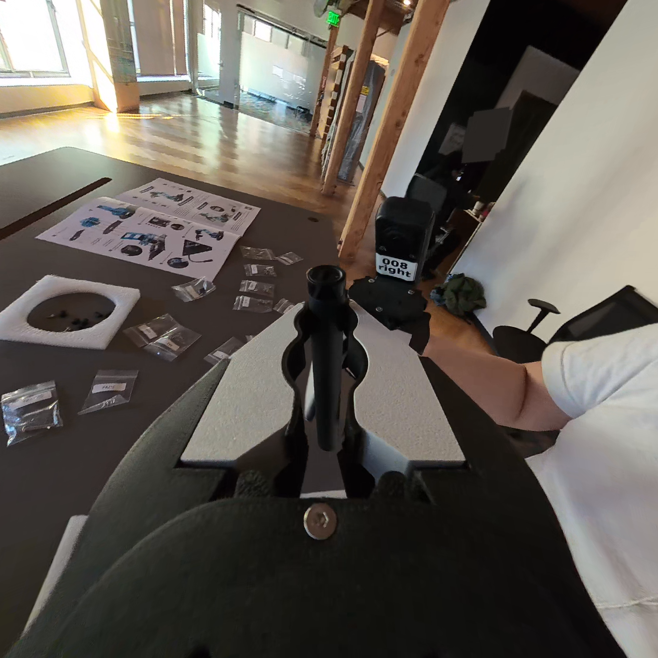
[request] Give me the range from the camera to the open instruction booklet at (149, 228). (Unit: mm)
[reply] 555mm.
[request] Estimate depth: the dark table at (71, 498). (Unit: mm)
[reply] 235mm.
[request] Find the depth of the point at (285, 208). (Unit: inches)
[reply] 34.4in.
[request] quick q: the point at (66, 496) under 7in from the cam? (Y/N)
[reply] N.
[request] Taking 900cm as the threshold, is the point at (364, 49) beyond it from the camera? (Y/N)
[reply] N.
